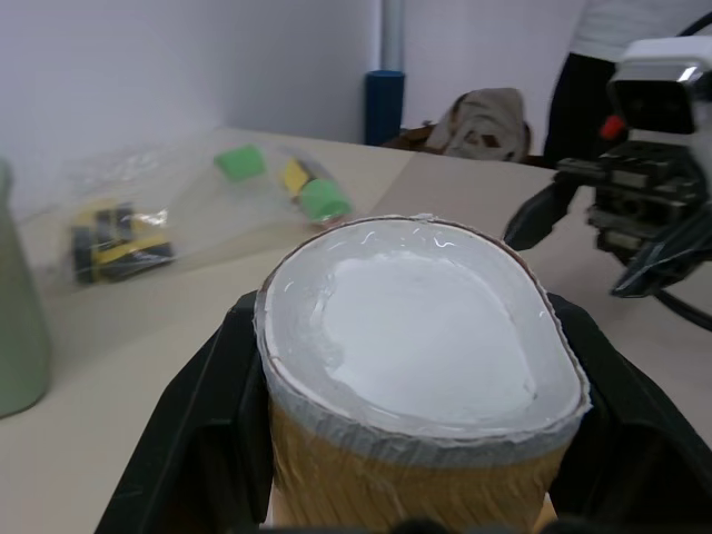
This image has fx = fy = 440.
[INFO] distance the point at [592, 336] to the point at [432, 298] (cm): 2.6
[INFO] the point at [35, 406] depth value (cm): 31.1
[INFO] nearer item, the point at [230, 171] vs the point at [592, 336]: point at [592, 336]
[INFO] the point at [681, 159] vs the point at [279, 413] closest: point at [279, 413]
